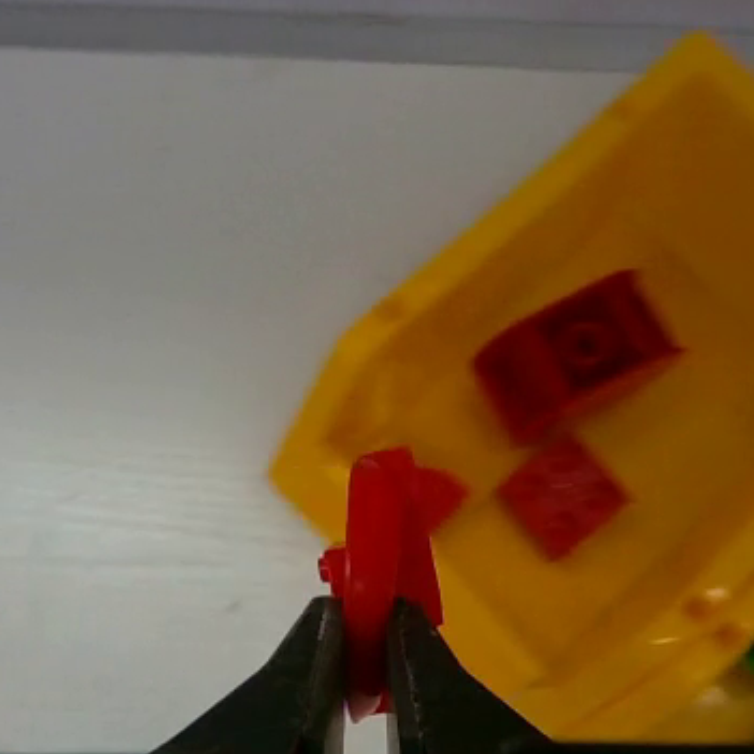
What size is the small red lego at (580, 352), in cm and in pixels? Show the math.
Physical size ≈ 5.8 cm
Opposite edges: (491, 400), (654, 314)
Apparent size = √((654 − 491)² + (400 − 314)²) = 184 px
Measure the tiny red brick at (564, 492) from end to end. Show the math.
Physical size ≈ 3.2 cm
Opposite edges: (522, 528), (598, 464)
Apparent size = √((598 − 522)² + (528 − 464)²) = 99 px
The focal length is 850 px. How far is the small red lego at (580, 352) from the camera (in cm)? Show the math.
Distance = focal length × physical size ÷ apparent size = 850 × 5.8 ÷ 184 = 26.8 cm
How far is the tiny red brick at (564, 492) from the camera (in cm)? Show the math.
Distance = focal length × physical size ÷ apparent size = 850 × 3.2 ÷ 99 = 27.5 cm
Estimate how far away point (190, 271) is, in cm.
31.7
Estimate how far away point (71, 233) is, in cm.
32.2
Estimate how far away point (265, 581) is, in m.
0.29
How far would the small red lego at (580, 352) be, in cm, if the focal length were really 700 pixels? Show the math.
Distance = focal length × physical size ÷ apparent size = 700 × 5.8 ÷ 184 = 22.1 cm
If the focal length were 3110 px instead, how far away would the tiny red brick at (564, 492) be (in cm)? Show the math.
Distance = focal length × physical size ÷ apparent size = 3110 × 3.2 ÷ 99 = 100.5 cm
